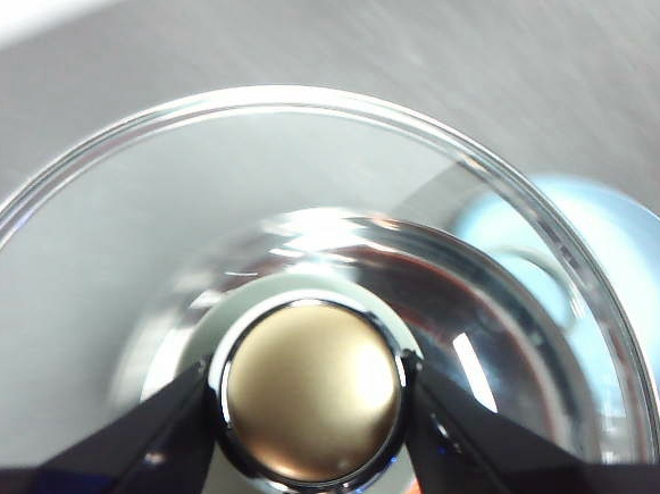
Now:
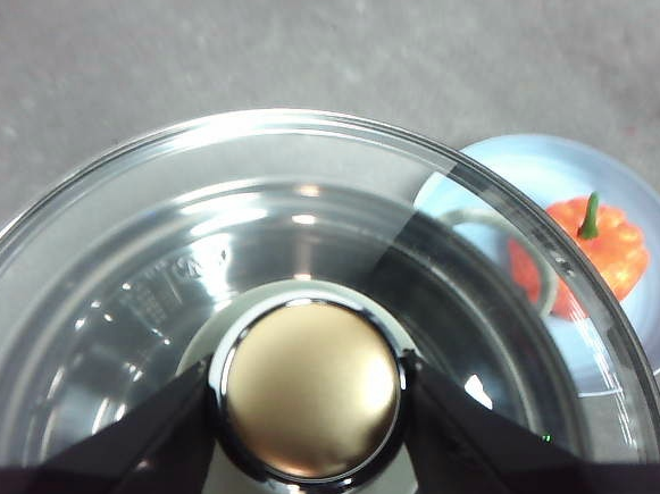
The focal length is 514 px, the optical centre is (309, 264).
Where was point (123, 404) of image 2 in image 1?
hidden
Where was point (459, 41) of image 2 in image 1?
[500, 92]
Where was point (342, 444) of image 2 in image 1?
moved
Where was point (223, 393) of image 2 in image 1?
moved
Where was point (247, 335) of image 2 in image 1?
moved
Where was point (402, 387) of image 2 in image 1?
moved
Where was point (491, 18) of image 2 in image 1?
[530, 72]
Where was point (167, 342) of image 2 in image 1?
hidden
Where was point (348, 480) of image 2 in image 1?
moved
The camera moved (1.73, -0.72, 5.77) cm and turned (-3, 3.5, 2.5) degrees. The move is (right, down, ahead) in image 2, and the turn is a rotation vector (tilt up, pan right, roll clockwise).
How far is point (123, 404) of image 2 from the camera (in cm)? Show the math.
In image 1: hidden, so can't triangulate
Estimated depth: about 18.3 cm
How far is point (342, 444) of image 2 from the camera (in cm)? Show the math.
In image 1: it moved, so can't triangulate
Estimated depth: about 10.4 cm
